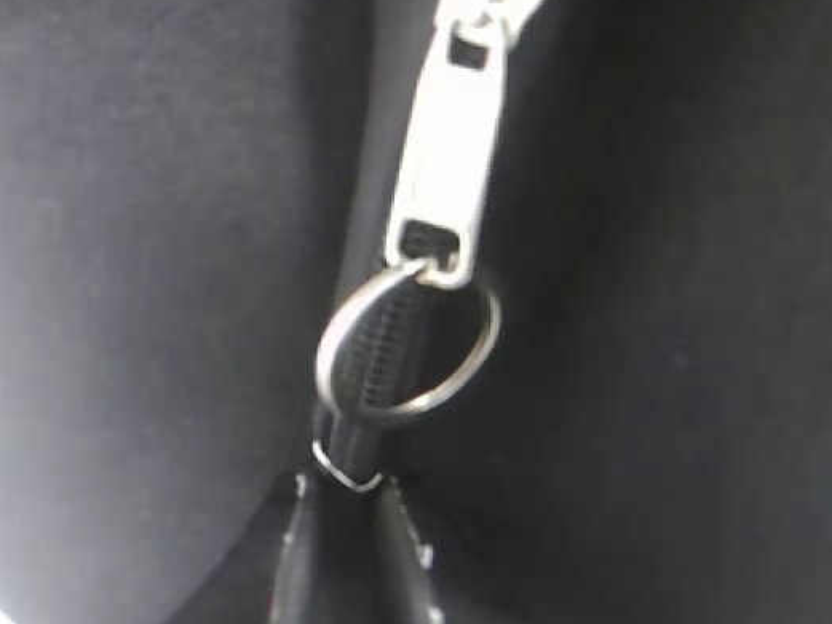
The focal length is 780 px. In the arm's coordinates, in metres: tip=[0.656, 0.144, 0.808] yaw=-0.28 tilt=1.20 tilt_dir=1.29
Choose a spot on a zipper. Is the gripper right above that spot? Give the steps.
Zipper: at (369, 396)
Spot straight below the gripper: (348, 553)
Offset right in the image ≈ 0.002 m
Offset up in the image ≈ 0.008 m
Image right, in the arm's axes = (cos(yaw), sin(yaw)) = (cos(-0.28), sin(-0.28)) = (0.961, -0.276)
Image up, in the arm's axes = (-sin(yaw), cos(yaw)) = (0.276, 0.961)
Move = offset right * image right + offset up * image up = 0.002 * (0.961, -0.276) + 0.008 * (0.276, 0.961) = (0.004, 0.007) m
New position = tip + move = (0.656, 0.144) + (0.004, 0.007) = (0.660, 0.151) m
Length of the move = sqrt(0.004^2 + 0.007^2) = 0.008 m
Lined up (within 0.02 m)? 0.008 < 0.02, so yes
